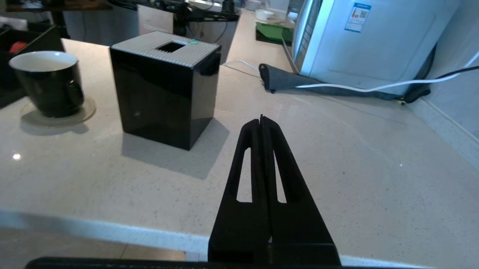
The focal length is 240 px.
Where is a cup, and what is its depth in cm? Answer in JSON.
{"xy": [46, 82], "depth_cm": 37.9}
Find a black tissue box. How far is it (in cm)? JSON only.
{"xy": [164, 86], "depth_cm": 35.3}
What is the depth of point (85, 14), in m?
1.63
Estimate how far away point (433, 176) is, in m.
0.47
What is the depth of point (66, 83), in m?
0.40
